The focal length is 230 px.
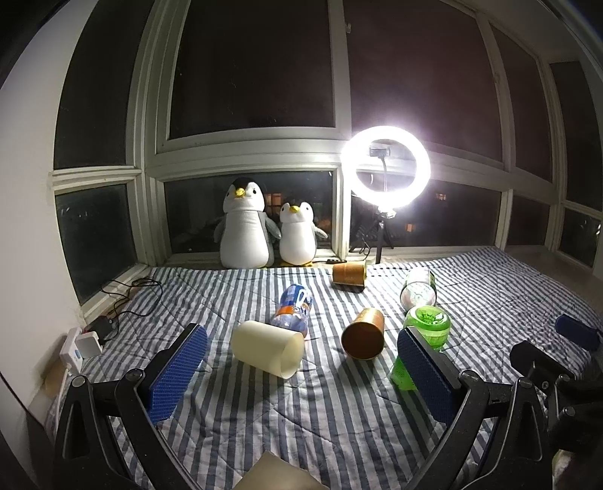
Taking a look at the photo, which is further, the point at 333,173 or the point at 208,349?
the point at 333,173

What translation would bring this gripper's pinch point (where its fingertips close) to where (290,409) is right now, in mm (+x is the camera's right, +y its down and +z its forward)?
(-17, 170, 132)

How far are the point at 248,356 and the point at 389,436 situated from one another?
0.230m

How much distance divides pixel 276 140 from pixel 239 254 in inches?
15.07

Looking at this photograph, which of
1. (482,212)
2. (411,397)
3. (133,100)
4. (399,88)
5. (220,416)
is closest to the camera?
(220,416)

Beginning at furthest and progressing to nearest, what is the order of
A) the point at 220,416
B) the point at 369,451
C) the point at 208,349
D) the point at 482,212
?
the point at 482,212
the point at 208,349
the point at 220,416
the point at 369,451

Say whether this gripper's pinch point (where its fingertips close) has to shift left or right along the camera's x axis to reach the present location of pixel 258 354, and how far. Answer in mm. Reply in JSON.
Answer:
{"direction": "left", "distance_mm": 64}

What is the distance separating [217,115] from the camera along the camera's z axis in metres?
0.649

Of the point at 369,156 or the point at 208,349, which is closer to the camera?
the point at 208,349

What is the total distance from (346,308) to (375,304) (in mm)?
74

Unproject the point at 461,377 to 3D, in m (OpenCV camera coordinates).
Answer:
(0.060, 0.046, 0.064)

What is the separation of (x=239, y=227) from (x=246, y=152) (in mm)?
248

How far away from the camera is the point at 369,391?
0.286 metres

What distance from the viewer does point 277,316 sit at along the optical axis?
0.381 meters

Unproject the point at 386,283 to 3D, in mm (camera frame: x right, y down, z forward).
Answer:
(233, 75, 614)

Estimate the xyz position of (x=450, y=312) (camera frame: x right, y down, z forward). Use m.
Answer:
(0.346, 0.131, 0.457)

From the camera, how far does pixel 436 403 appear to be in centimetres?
6.6

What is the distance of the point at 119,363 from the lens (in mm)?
293

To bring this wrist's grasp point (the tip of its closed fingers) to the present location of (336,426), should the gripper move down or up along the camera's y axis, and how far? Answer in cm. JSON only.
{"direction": "down", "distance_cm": 18.0}

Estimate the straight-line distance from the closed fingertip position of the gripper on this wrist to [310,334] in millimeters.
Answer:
316

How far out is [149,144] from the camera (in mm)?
628

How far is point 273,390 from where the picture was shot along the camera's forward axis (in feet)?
0.968

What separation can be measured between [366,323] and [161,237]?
0.790m

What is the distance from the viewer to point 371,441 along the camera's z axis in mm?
206

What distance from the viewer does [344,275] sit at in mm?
587

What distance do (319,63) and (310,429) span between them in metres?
0.972

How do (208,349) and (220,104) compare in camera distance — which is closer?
(208,349)
